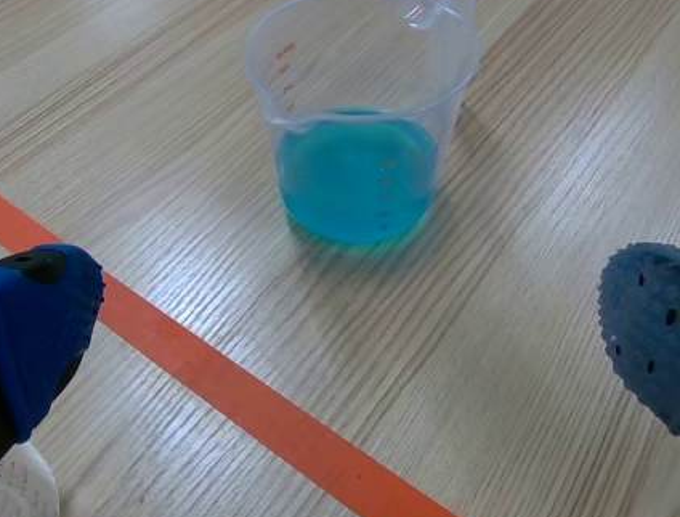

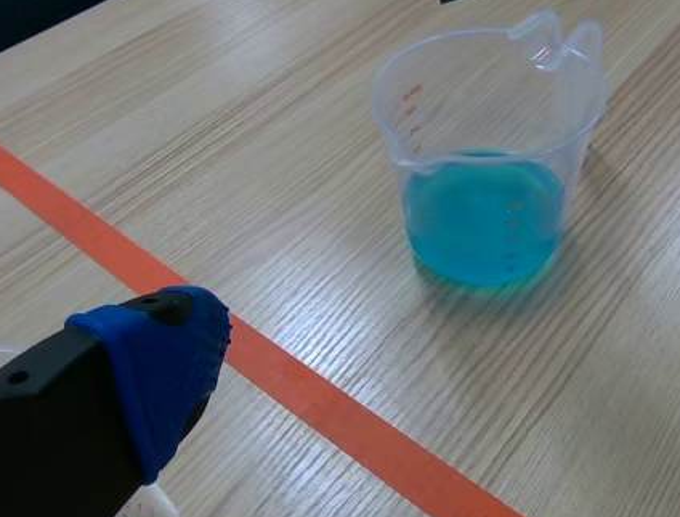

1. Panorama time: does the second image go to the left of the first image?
yes
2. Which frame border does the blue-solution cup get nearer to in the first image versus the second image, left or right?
left
